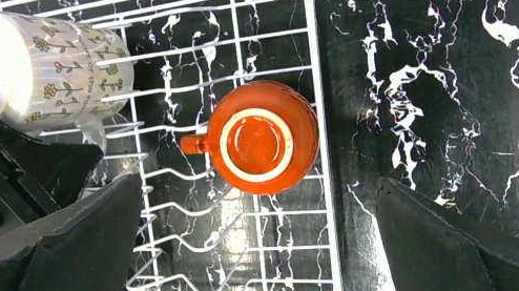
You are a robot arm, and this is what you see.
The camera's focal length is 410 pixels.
Which side of the photo is the cream flowered cup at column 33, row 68 not on, right or left? right
Does the right half of the photo contain more or less of the cream flowered cup than the left half? less
